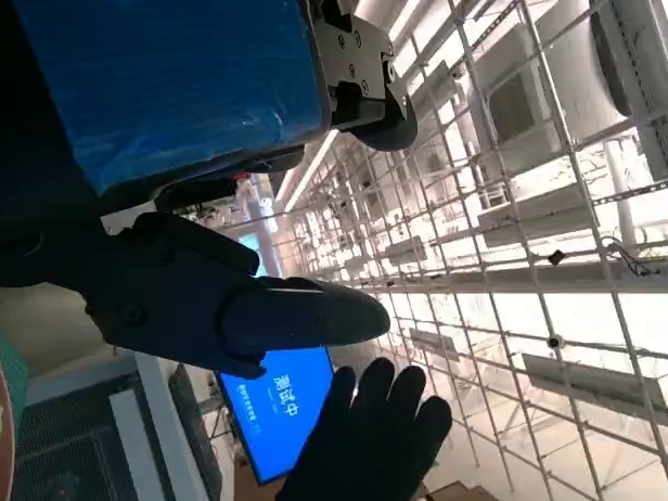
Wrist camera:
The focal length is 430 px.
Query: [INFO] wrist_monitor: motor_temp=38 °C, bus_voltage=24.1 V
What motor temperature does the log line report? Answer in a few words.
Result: 38 °C
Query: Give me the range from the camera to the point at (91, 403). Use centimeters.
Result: 103.5 centimeters
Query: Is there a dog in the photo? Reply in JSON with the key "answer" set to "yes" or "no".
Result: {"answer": "no"}
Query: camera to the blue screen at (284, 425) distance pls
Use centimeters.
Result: 108.6 centimeters
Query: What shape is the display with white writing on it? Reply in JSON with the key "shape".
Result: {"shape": "rectangle"}
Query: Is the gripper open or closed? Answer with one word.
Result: Open
